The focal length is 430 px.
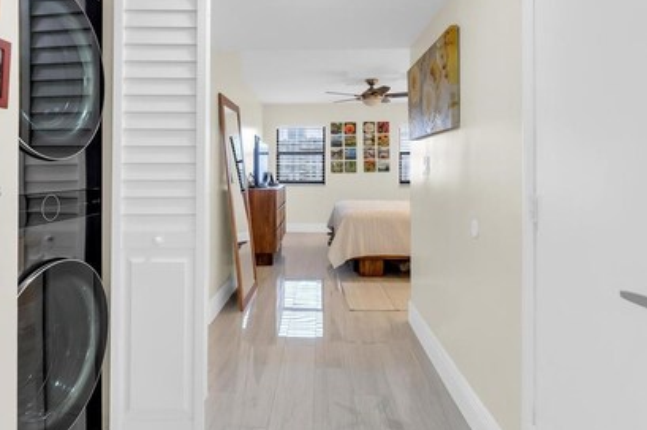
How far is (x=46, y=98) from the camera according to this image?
1350mm

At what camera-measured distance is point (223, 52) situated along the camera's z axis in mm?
3861

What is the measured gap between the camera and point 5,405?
110 centimetres

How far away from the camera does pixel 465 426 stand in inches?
81.2

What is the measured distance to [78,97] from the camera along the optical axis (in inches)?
59.4

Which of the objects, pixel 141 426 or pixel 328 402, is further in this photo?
pixel 328 402

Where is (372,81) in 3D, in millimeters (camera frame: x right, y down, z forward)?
(636, -1780, 5598)

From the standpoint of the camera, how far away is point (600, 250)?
3.71 feet

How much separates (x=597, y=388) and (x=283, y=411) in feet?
4.74

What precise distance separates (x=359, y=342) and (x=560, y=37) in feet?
7.62

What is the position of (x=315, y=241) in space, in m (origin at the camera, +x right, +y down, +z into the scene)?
(-0.15, 0.43, 7.33)

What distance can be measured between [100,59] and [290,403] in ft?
6.04

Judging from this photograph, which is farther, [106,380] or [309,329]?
[309,329]

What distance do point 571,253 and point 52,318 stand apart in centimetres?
166

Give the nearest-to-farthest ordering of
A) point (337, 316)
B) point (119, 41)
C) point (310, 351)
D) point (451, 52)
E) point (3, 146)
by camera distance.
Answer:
point (3, 146) → point (119, 41) → point (451, 52) → point (310, 351) → point (337, 316)

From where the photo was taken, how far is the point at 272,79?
566 centimetres

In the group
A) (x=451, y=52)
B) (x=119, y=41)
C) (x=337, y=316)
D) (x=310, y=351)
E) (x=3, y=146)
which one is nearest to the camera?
(x=3, y=146)

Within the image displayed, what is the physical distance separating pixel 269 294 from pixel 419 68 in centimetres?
248

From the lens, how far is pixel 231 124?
4052mm

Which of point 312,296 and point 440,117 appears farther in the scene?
point 312,296

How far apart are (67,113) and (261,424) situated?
159 centimetres

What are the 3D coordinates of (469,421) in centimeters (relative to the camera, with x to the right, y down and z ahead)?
(67, 95, 206)

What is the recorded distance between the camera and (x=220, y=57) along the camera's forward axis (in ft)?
12.3
